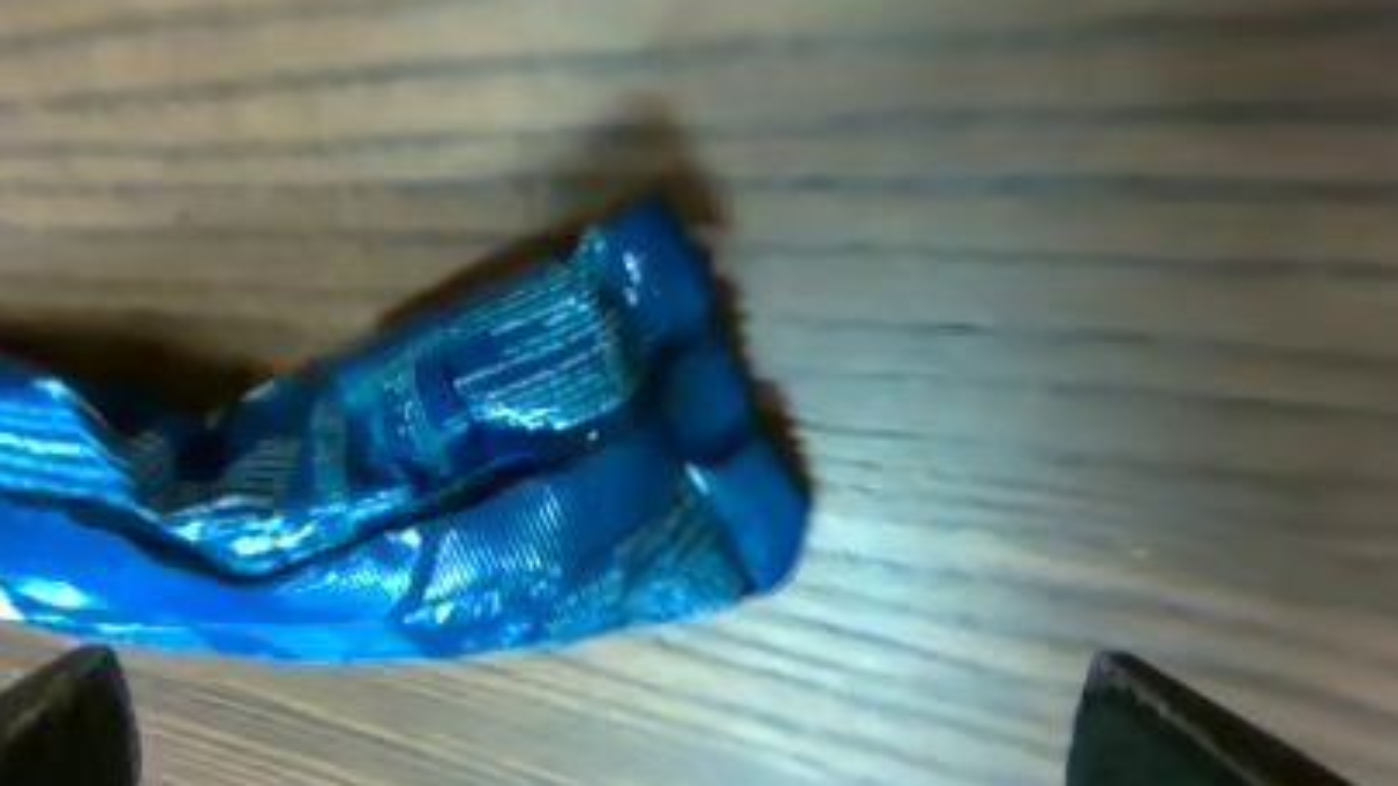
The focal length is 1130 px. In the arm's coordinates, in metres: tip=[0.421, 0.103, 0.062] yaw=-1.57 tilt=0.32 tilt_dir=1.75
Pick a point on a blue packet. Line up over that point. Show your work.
Blue packet: at (503, 483)
Where the gripper would land: (753, 341)
Offset right in the image ≈ -0.026 m
Offset up in the image ≈ -0.012 m
Image right, in the arm's axes = (cos(yaw), sin(yaw)) = (cos(-1.57), sin(-1.57)) = (0.001, -1.000)
Image up, in the arm's axes = (-sin(yaw), cos(yaw)) = (1.000, 0.001)
Move = offset right × image right + offset up × image up = -0.026 × (0.001, -1.000) + (-0.012) × (1.000, 0.001) = (-0.012, 0.026) m
New position = tip + move = (0.421, 0.103) + (-0.012, 0.026) = (0.409, 0.129) m
Distance to move = √((-0.012)² + 0.026²) = 0.029 m
Lined up before moving (within 0.02 m)? 0.029 ≥ 0.02, so no
